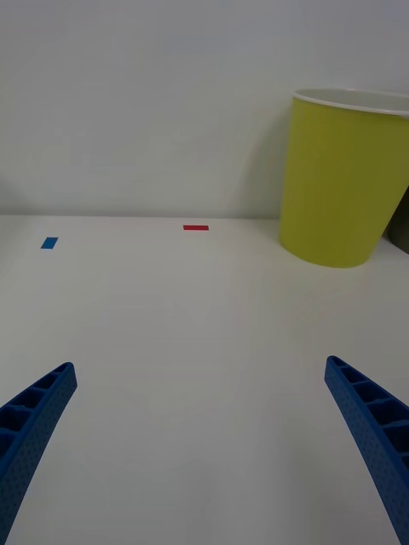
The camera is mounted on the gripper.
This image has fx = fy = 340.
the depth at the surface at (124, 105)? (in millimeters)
535 mm

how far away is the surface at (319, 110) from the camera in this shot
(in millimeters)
408 mm

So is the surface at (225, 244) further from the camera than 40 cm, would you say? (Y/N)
Y

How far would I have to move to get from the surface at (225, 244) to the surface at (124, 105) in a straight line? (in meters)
0.278 m

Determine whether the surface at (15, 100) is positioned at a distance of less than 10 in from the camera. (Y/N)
N

